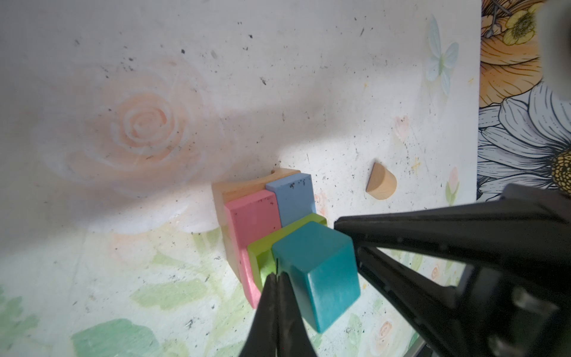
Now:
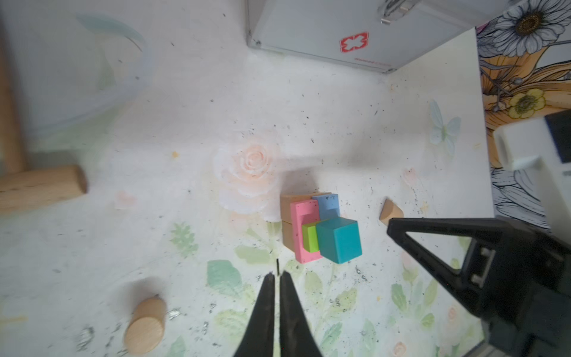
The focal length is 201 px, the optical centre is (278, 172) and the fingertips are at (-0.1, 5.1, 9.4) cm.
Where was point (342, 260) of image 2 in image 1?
[324, 326]
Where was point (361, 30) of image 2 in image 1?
out of view
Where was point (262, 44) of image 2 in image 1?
out of view
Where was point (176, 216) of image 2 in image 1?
out of view
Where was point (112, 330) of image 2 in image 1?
out of view
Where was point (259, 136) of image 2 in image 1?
[149, 74]
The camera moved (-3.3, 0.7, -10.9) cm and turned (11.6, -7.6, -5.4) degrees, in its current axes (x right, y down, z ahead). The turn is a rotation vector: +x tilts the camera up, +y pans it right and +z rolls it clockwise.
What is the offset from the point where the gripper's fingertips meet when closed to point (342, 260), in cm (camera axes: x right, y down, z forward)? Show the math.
In image 1: (324, 326)
Lens distortion: small
Without the rotation = (324, 326) rotated by (-11.6, 7.6, 5.4) degrees = (346, 419)
Disparity in y = 419 − 260 = 159 px
Pixels from centre = 419 − 172 = 247 px
Depth = (focal length × move down − pixels from centre × move ahead) / disparity = (201 × 0.7 − 247 × (-10.9)) / 159 = (140.7 − (-2692.3)) / 159 = 2833 / 159 = 17.8 cm
Right of the camera ≈ 5.7 cm
Down from the camera ≈ 7.3 cm
Offset = (right, down, depth) − fingertips = (5.7, 7.3, 17.8) − (-0.1, 5.1, 9.4) = (5.8, 2.2, 8.4) cm
Between the fingers? no
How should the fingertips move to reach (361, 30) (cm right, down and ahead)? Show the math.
In image 1: out of view, so can't triangulate
Estimated depth ≈ 23.3 cm
Right of the camera ≈ 9.7 cm
Down from the camera ≈ -15.3 cm
Offset = (right, down, depth) − fingertips = (9.7, -15.3, 23.3) − (-0.1, 5.1, 9.4) = (9.8, -20.4, 13.9) cm
Between the fingers? no
